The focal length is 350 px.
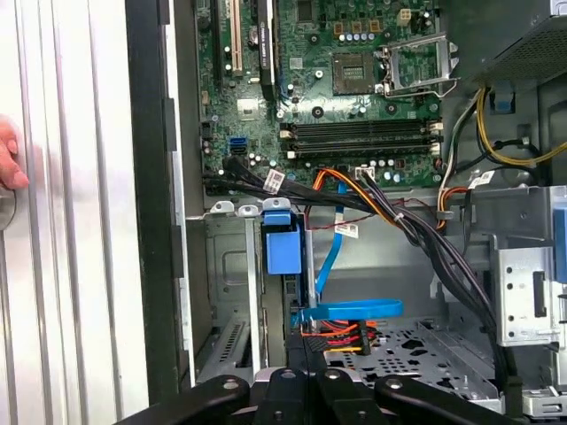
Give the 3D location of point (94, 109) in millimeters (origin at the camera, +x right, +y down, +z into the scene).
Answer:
(-206, -118, 384)

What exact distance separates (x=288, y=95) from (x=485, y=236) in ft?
0.83

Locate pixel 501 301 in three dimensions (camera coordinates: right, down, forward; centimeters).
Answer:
(13.8, 5.3, 21.7)

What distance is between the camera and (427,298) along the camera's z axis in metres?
0.38

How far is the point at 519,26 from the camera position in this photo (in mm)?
246

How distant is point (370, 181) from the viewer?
1.058 ft

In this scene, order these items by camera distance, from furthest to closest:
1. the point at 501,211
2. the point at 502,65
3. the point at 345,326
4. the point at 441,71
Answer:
1. the point at 441,71
2. the point at 502,65
3. the point at 501,211
4. the point at 345,326

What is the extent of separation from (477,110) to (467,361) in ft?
0.77

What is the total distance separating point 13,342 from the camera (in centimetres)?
39.0

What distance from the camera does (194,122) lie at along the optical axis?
1.106 feet

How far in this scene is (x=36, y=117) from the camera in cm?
38.6

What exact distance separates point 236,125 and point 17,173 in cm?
23.1

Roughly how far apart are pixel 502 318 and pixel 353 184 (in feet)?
0.50

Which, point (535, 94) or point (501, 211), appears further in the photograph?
point (535, 94)

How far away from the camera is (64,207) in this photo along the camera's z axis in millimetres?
387

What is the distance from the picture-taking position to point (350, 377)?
11.4cm

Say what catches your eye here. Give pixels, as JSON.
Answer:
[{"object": "flat blue data cable", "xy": [349, 310]}]

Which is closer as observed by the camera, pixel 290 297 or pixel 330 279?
pixel 290 297
